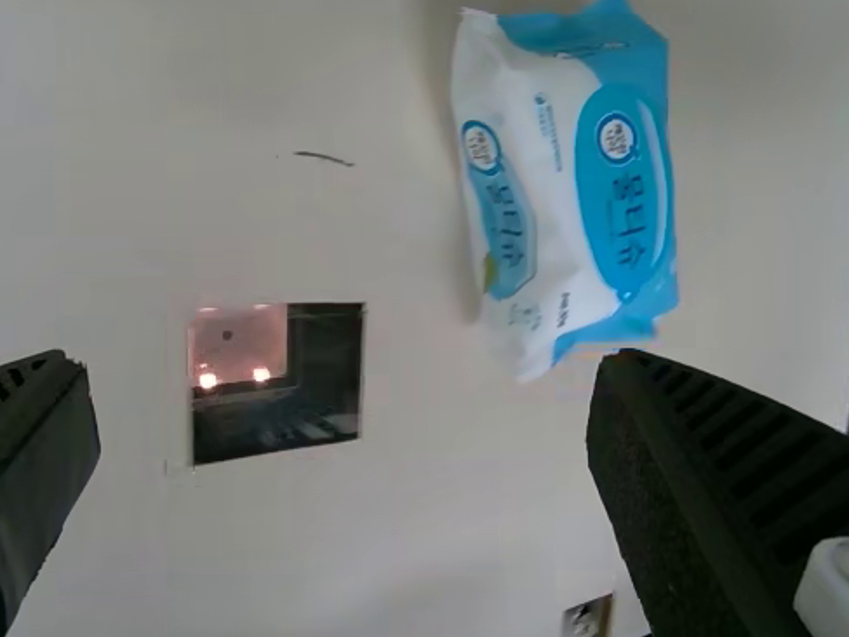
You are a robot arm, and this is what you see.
What is the maximum extent of the pack at 573,190?
a. 5.1 in
b. 3.5 in
c. 2.4 in
d. 7.4 in
a
How wide does the pack at 573,190 measure?
a. 5.8 in
b. 3.1 in
b
